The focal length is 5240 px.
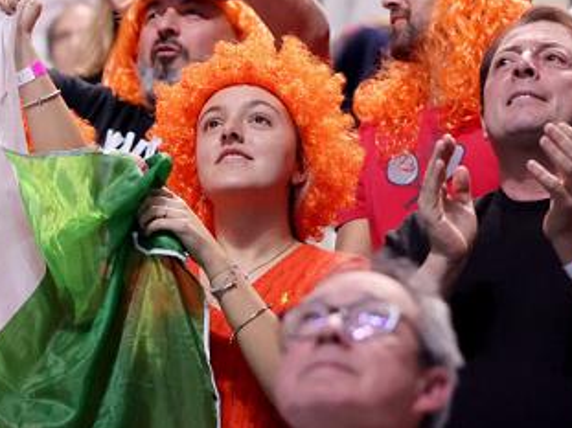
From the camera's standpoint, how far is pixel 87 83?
14.1m

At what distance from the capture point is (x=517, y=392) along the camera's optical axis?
33.6ft

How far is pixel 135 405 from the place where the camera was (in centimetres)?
1127

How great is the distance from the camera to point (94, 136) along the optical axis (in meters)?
13.3

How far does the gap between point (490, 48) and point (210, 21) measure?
2.65 m

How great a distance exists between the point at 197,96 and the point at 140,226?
109 cm

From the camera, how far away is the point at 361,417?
7712mm

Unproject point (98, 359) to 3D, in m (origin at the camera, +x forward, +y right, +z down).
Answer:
(11.31, -0.41, 0.31)

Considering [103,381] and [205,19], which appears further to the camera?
[205,19]

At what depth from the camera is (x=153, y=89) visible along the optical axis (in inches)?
539

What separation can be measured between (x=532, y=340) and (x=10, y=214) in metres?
1.84

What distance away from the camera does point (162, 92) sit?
12716mm

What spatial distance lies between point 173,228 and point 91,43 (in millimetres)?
3977

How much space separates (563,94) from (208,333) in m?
1.02

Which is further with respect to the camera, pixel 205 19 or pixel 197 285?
pixel 205 19

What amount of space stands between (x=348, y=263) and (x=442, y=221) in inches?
44.2

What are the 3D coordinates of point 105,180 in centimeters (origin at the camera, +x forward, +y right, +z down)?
(1139, -39, -7)

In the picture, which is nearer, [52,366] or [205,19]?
[52,366]

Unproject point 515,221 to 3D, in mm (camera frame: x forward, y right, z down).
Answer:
(10717, 470, 15)

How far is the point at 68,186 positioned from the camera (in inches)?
451

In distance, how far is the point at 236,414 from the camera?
11338mm
